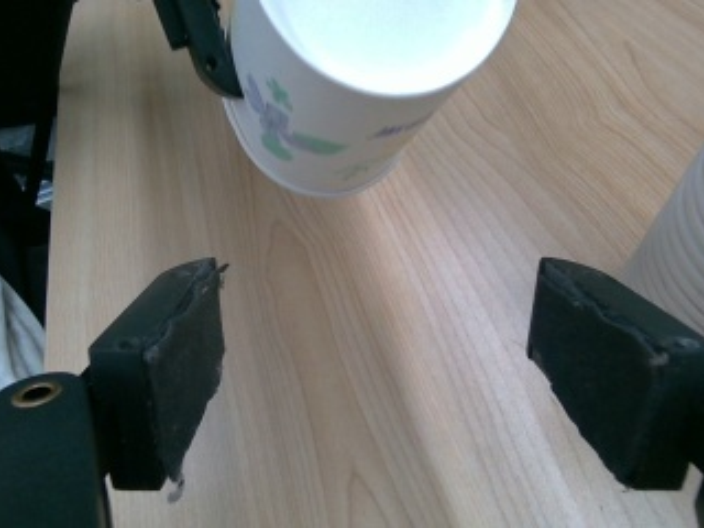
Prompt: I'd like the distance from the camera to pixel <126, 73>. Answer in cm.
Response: 34.2 cm

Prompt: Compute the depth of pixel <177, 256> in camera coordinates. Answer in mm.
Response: 247 mm

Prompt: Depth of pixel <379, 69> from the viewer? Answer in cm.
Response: 9.5 cm

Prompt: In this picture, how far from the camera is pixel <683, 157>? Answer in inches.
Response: 9.2 in

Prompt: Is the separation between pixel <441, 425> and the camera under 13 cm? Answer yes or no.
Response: No

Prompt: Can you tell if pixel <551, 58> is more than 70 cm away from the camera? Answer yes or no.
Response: No

